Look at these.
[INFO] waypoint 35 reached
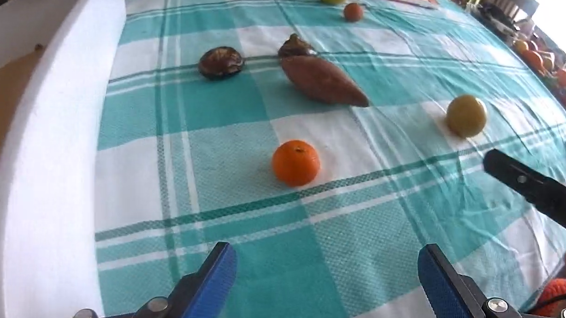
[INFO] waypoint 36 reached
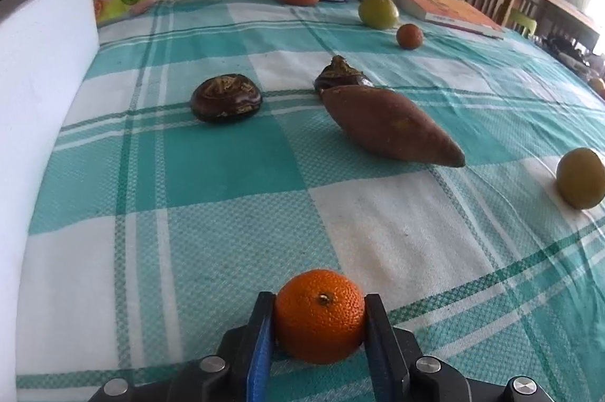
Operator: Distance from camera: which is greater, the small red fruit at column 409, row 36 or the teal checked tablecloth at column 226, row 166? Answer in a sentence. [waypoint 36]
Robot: The farther one is the small red fruit.
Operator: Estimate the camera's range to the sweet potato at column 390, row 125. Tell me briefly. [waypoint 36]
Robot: 17.6 centimeters.
